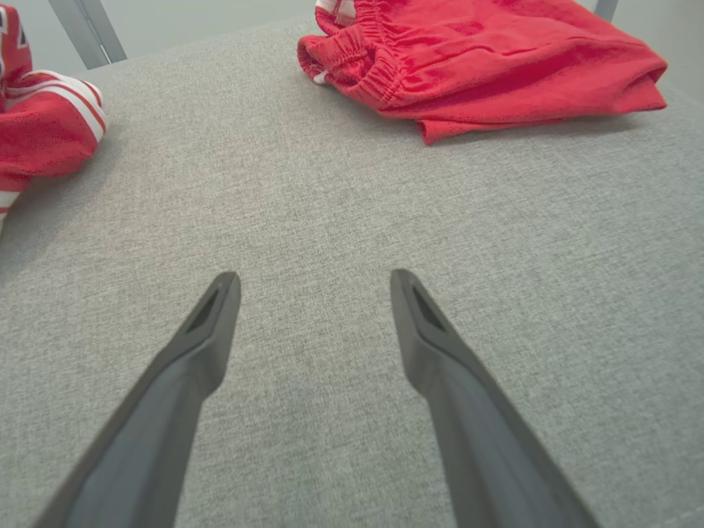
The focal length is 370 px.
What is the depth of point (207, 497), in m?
0.128
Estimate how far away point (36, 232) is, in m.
0.206
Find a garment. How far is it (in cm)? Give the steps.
Pixel: (462, 53)
Opposite edges: (300, 61), (663, 61)
Size in pixels = 663 - 300 = 363 px
Physical size ≈ 21.0 cm
Distance = focal length × physical size / size in pixels = 370 × 21.0 / 363 = 21.4 cm
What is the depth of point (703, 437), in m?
0.120
